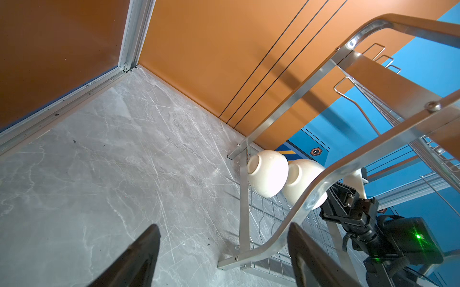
Query: Is there more horizontal room between the steel dish rack at (416, 128) and the left edge of the photo than between it and the right edge? Answer in JSON.
Result: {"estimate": "yes"}
Query: After the wrist spins the camera 180 degrees about its viewing axis, where does the steel dish rack at (416, 128) appear, right or left? Answer in JSON.
Result: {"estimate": "left"}
